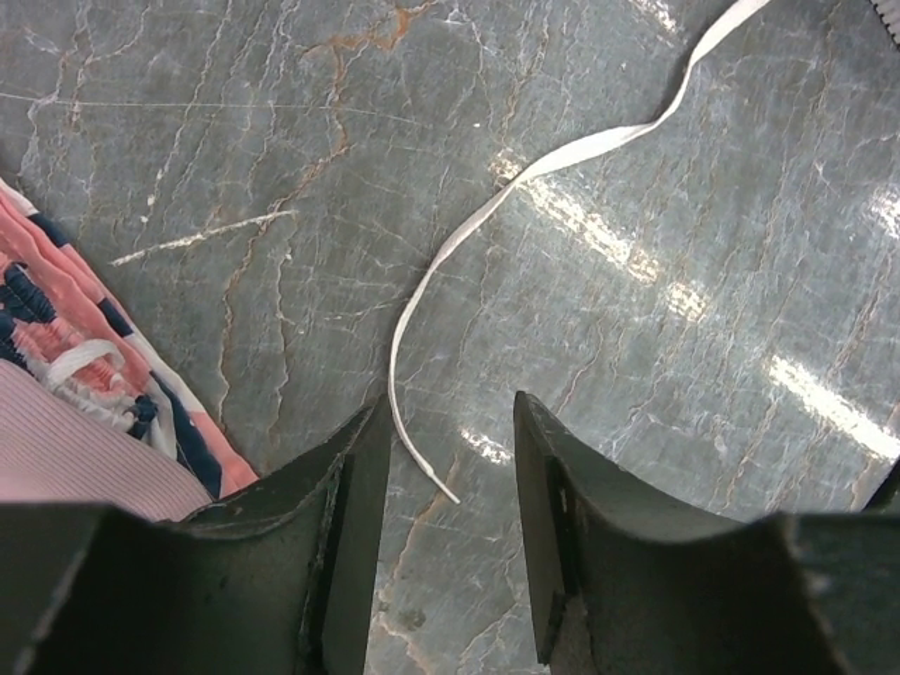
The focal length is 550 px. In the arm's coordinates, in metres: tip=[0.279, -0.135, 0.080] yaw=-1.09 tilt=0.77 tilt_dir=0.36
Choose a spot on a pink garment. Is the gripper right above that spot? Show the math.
Pink garment: pixel (61, 456)
Spot straight below the gripper: (434, 366)
Error right in the picture ≈ -0.115 m
Error up in the picture ≈ -0.018 m
Picture right, in the arm's axes = (cos(yaw), sin(yaw)) = (cos(-1.09), sin(-1.09)) = (0.462, -0.887)
Picture up, in the arm's axes = (-sin(yaw), cos(yaw)) = (0.887, 0.462)
Move = error right · picture right + error up · picture up = -0.115 · (0.462, -0.887) + (-0.018) · (0.887, 0.462) = (-0.069, 0.094) m
New position = tip + move = (0.279, -0.135) + (-0.069, 0.094) = (0.210, -0.041) m
Length of the move = √((-0.069)² + 0.094²) = 0.117 m
Lined up (within 0.02 m)? 0.117 ≥ 0.02, so no
